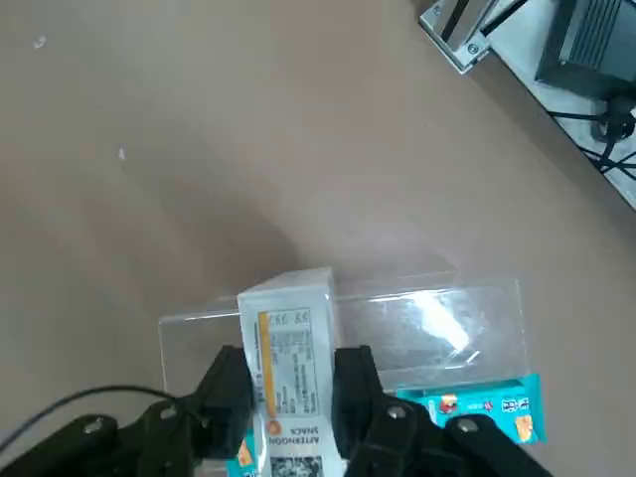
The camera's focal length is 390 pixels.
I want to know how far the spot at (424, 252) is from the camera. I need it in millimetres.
448 mm.
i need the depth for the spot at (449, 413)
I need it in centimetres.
32.0 cm.
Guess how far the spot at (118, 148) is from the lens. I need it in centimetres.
46.4 cm.
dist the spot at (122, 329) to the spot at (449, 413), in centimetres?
37.8 cm.
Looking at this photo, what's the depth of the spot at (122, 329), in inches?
18.2 in.
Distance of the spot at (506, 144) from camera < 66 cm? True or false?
True.
